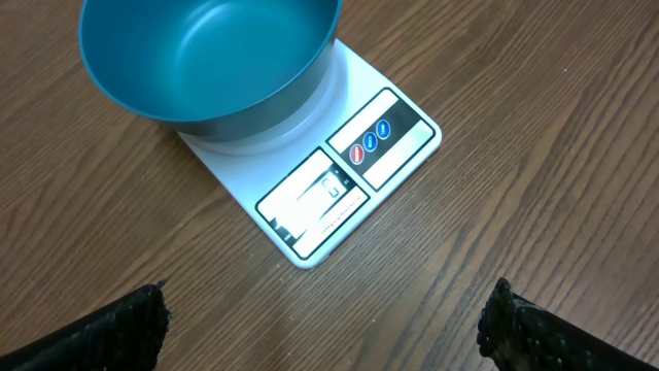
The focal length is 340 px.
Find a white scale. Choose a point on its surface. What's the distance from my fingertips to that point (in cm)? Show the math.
Where the fingertips would meet: pixel (327, 304), depth ≈ 9.5 cm
White scale: pixel (310, 174), depth ≈ 25.2 cm
Forward = object depth - fingertip depth = 25.2 - 9.5 = 15.7 cm
Right of the fingertips ≈ -1.4 cm
Down from the fingertips ≈ -4.2 cm
Straight-line distance = sqrt(forward^2 + right^2 + down^2) = sqrt(15.7^2 + (-1.4)^2 + (-4.2)^2) = 16.3 cm
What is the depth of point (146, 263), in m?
0.264
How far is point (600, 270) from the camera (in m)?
0.232
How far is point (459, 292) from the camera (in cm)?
23.7
